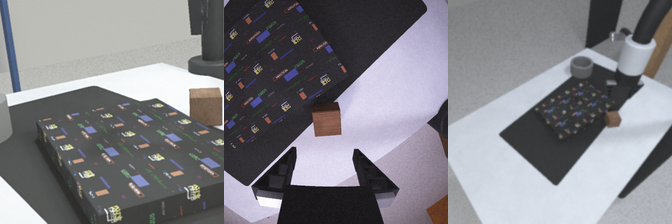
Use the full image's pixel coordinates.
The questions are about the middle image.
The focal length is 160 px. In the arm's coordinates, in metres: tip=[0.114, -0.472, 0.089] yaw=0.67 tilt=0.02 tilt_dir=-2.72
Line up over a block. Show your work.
Block: at (327, 119)
Going straight down, the gripper lands at: (324, 120)
Gap right in the image ≈ 0.003 m
Gap up in the image ≈ 0.002 m
Image right, in the arm's axes = (cos(yaw), sin(yaw)) = (cos(0.67), sin(0.67)) = (0.784, 0.621)
Image up, in the arm's axes = (-sin(yaw), cos(yaw)) = (-0.621, 0.784)
Move = gap right × image right + gap up × image up = 0.003 × (0.784, 0.621) + 0.002 × (-0.621, 0.784) = (0.001, 0.003) m
Target = tip + move = (0.114, -0.472) + (0.001, 0.003) = (0.115, -0.469) m
Length of the move = √(0.001² + 0.003²) = 0.003 m
Lined up already (within 0.02 m)? 0.003 < 0.02, so yes
